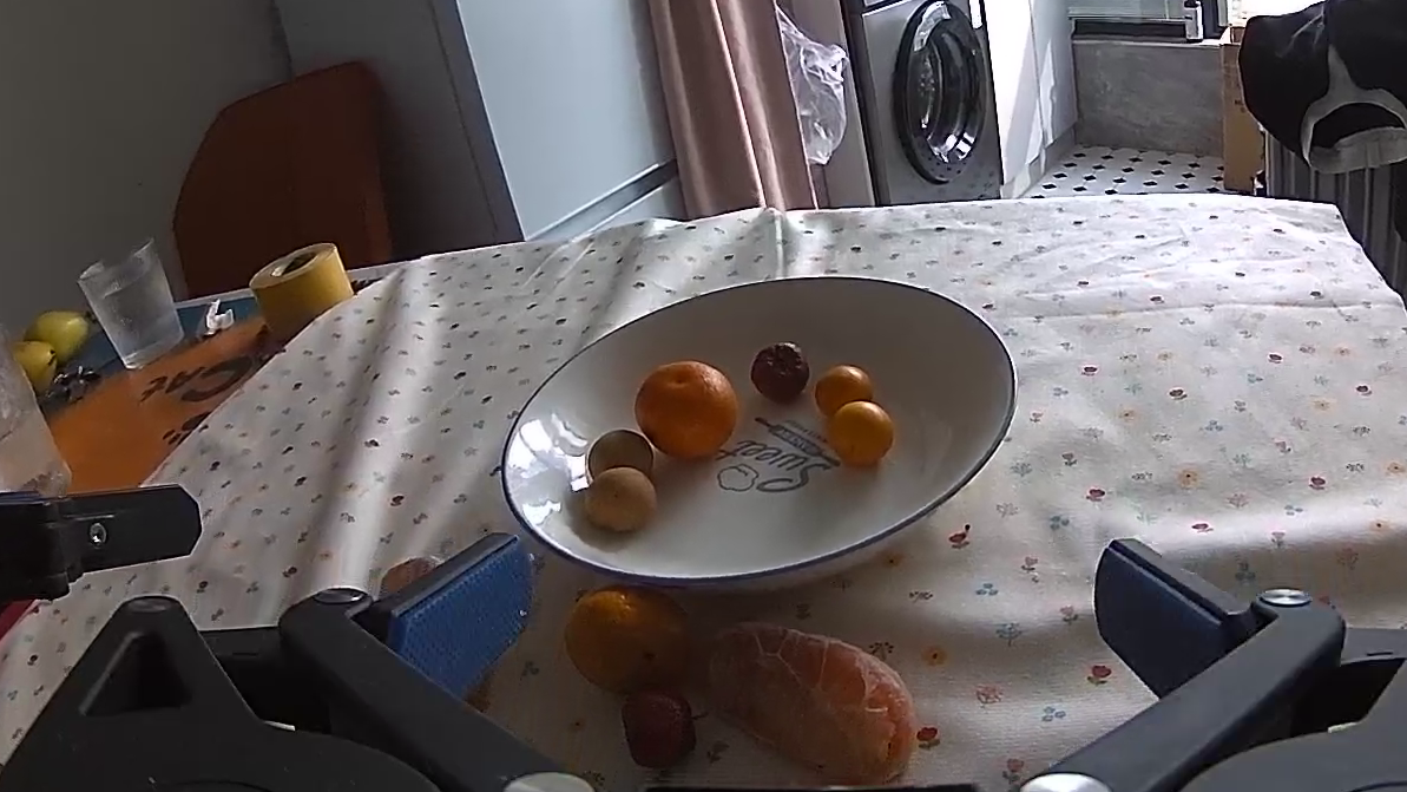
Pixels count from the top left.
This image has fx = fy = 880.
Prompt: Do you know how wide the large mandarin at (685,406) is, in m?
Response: 0.04m

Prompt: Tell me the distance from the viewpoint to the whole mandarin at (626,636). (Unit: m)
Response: 0.26m

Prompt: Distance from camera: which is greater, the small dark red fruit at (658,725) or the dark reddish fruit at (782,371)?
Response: The dark reddish fruit

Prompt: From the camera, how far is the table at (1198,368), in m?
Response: 0.38m

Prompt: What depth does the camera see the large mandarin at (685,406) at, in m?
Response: 0.36m

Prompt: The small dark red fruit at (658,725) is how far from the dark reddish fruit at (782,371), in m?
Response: 0.19m

